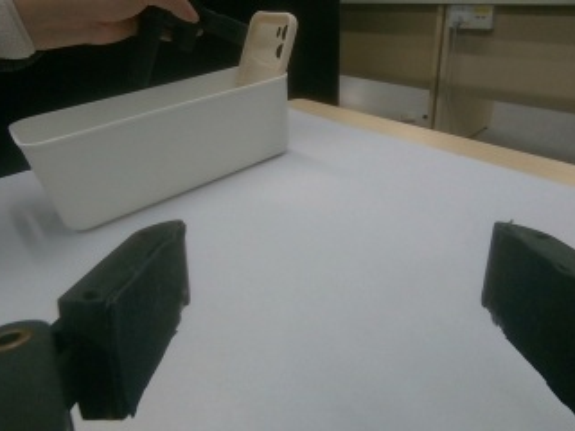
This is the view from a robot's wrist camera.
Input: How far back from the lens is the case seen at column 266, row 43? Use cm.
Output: 47.2 centimeters, roughly.
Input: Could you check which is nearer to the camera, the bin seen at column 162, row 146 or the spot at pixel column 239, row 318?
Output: The spot at pixel column 239, row 318.
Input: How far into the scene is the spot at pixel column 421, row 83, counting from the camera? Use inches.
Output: Estimated at 68.9 inches.
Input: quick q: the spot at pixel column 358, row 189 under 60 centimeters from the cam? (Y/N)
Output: Y
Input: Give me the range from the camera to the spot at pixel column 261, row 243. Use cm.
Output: Close to 33.6 centimeters.
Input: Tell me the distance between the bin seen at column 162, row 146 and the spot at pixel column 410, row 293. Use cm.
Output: About 26.6 centimeters.
